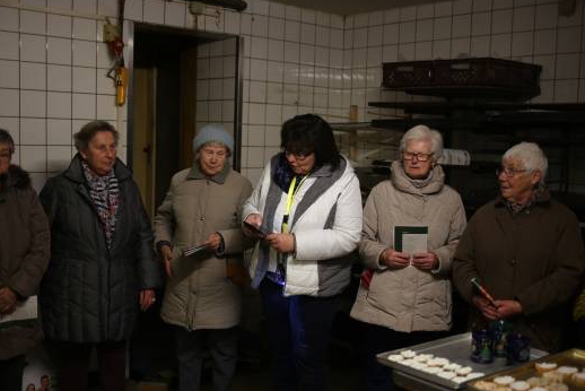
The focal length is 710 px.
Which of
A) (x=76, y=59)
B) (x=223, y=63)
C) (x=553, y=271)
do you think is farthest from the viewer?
(x=223, y=63)

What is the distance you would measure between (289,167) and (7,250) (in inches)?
46.4

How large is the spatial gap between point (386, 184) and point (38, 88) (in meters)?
1.87

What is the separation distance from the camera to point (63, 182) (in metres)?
3.04

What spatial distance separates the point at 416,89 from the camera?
393cm

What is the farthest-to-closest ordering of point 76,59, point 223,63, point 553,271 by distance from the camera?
point 223,63
point 76,59
point 553,271

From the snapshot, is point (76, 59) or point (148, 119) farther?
point (148, 119)

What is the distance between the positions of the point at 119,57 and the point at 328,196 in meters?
1.66

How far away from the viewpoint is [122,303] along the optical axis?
3.11 meters

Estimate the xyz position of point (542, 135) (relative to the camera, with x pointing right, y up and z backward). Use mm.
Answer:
(1347, 325, -3812)

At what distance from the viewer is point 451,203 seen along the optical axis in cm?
290

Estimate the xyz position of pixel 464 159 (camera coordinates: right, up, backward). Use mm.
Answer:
(910, 188, -3741)

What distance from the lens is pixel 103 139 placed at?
9.88 ft

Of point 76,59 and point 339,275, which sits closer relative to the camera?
point 339,275

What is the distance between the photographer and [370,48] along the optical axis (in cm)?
478

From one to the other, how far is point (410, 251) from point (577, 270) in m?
0.62

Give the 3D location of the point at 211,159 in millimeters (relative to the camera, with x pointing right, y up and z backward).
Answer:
(-365, 161, -3207)

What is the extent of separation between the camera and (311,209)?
276cm

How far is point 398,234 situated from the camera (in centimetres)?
284

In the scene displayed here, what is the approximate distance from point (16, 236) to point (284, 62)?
7.59 ft

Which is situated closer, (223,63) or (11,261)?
(11,261)

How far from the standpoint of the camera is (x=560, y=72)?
382 cm

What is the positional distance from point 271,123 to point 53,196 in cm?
189
